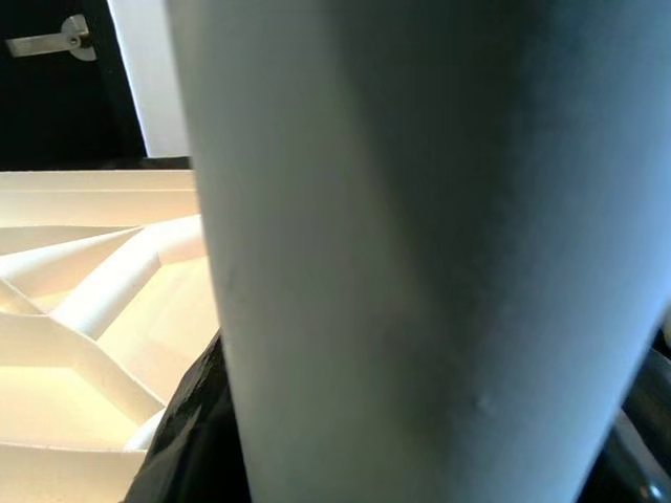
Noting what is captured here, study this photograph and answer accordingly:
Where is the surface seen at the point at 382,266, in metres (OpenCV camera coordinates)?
(0.005, 0.002, 0.051)

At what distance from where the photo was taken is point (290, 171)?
51 mm

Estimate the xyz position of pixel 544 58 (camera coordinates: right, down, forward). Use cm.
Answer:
(2.1, -1.9, 4.3)

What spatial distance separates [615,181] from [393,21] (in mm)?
30

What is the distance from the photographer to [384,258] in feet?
0.165

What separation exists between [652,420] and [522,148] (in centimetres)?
4.7

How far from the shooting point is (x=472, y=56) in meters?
0.043

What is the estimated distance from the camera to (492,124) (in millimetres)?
44

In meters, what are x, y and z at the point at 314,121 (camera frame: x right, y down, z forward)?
(-0.003, -0.014, 0.049)

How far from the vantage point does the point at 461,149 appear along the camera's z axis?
45 mm

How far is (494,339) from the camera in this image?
0.052m

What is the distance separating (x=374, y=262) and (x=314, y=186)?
0.012 metres

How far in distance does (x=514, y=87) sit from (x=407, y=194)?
0.015 meters

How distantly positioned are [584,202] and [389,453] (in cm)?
4.1

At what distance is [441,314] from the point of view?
0.167 ft

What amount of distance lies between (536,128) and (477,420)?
0.037 meters

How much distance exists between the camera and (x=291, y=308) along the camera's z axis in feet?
0.185

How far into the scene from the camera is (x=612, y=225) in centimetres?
4.9
